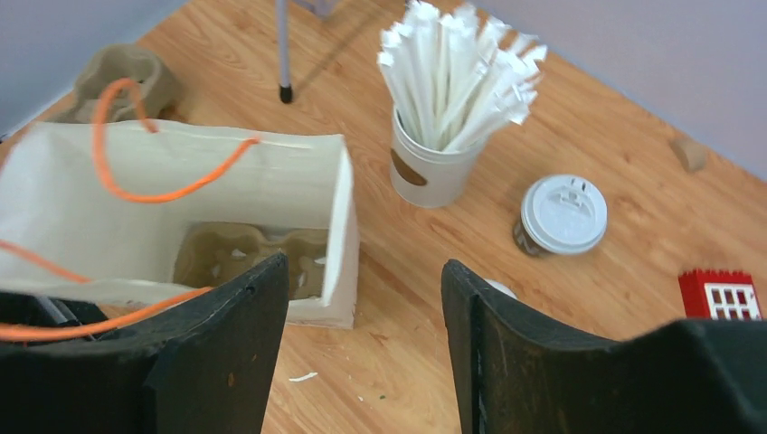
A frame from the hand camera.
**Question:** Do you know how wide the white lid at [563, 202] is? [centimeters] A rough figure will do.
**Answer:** Looks like 9 cm.

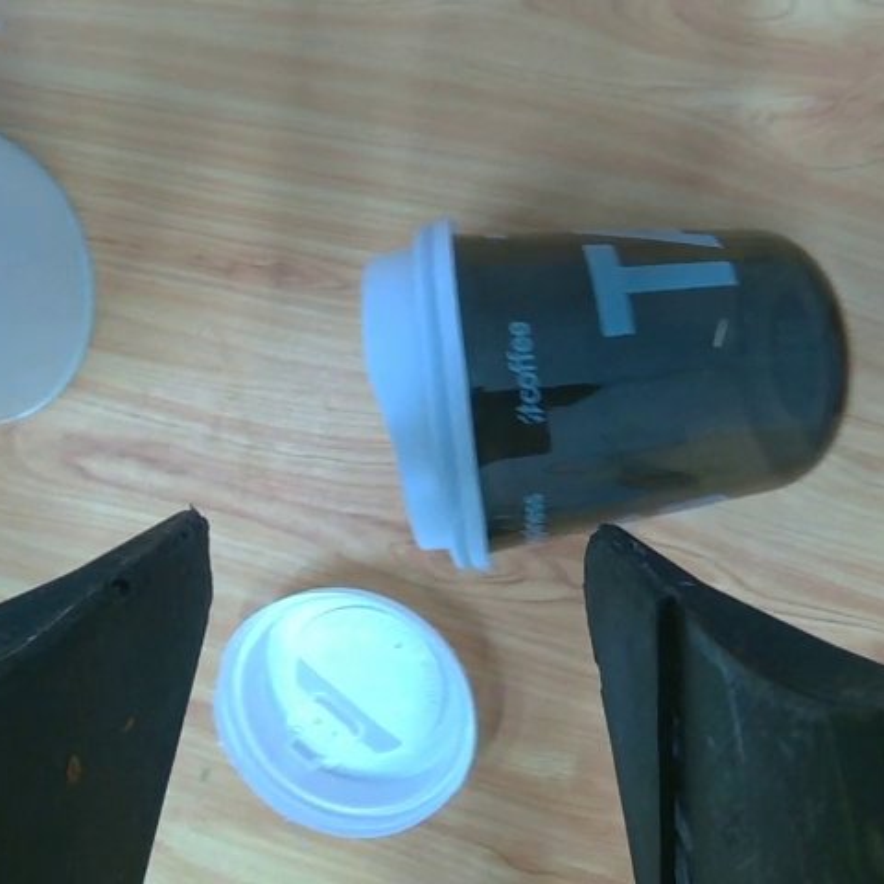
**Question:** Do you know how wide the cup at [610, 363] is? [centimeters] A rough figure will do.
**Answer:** Looks like 6 cm.

